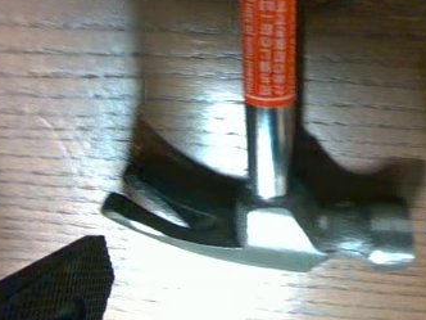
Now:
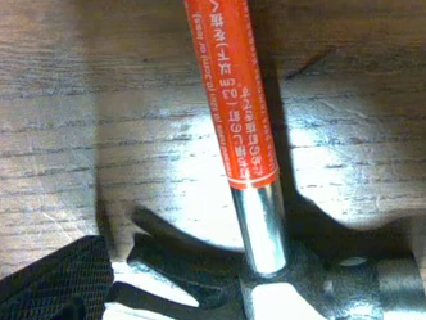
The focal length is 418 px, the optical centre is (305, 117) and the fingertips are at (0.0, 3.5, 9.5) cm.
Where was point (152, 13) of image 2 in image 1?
out of view
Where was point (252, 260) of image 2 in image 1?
[255, 181]
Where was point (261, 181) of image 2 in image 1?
[279, 101]
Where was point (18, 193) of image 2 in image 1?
[18, 93]
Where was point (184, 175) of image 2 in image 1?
[193, 95]
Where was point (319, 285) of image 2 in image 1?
[314, 217]
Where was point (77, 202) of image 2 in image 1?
[79, 111]
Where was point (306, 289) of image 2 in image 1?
[302, 218]
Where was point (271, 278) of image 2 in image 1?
[270, 202]
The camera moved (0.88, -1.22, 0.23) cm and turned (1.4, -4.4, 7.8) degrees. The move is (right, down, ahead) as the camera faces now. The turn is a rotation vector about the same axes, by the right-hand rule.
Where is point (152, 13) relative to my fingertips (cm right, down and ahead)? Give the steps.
Match in image 1: out of view, so can't triangulate
Estimated depth ≈ 7.6 cm
Right of the camera = (x − centre x) × depth ÷ focal length = (152 − 305) × 7.6 ÷ 418 = -2.8 cm
Down from the camera = (y − centre y) × depth ÷ focal length = (13 − 117) × 7.6 ÷ 418 = -1.9 cm
Offset = (right, down, depth) − fingertips = (-2.8, -1.9, 7.6) − (0.0, 3.5, 9.5) = (-2.8, -5.4, -1.9) cm
If I closed now, would that point be between the fingertips? no
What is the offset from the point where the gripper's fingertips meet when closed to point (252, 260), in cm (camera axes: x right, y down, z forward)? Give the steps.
Match in image 1: (255, 181)
Lens distortion: small
Without the rotation = (255, 181) rotated by (-1.4, 4.4, -7.8) degrees = (297, 195)
Parallax in y = 195 − 260 = -65 px
Pixels from centre = 195 − 117 = 78 px
Depth = (focal length × move down − pixels from centre × move ahead) ÷ parallax = (418 × (-1.22) − 78 × 0.23) ÷ (-65) = (-509.96 − 17.94) ÷ (-65) = -527.9 ÷ (-65) = 8.1 cm
Right of the camera = (x − centre x) × depth ÷ focal length = (252 − 305) × 8.1 ÷ 418 = -1.0 cm
Down from the camera = (y − centre y) × depth ÷ focal length = (260 − 117) × 8.1 ÷ 418 = 2.8 cm
Offset = (right, down, depth) − fingertips = (-1.0, 2.8, 8.1) − (0.0, 3.5, 9.5) = (-1.0, -0.7, -1.4) cm
If I closed now, would that point be between the fingertips? maybe
